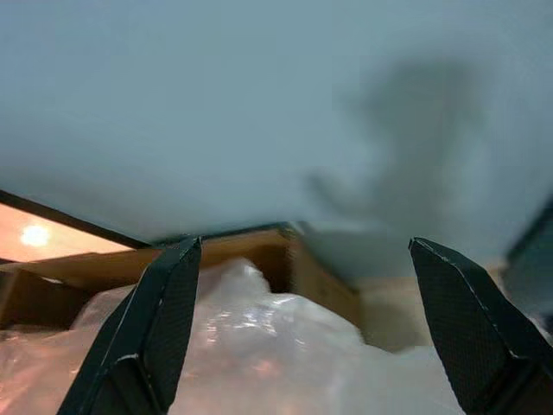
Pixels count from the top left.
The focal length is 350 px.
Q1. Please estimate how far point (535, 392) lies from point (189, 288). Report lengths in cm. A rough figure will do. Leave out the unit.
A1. 8

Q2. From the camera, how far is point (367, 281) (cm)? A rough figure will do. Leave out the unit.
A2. 82

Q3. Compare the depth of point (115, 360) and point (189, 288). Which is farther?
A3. point (189, 288)

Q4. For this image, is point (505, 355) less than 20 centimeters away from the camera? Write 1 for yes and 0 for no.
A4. 1

